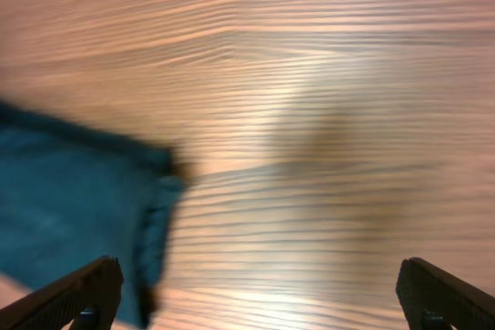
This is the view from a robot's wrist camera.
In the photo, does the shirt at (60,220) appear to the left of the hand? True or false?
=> True
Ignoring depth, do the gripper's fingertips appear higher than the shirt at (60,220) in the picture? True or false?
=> False.
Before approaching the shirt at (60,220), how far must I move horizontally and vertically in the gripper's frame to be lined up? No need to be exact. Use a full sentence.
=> To line the gripper up with the shirt at (60,220) in its own frame, it should move 17 cm to the left and 8 cm down.
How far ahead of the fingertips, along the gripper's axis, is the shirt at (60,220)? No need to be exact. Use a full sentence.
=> Moving straight along its axis, the tool tip reaches the level of the shirt at (60,220) after 14 cm.
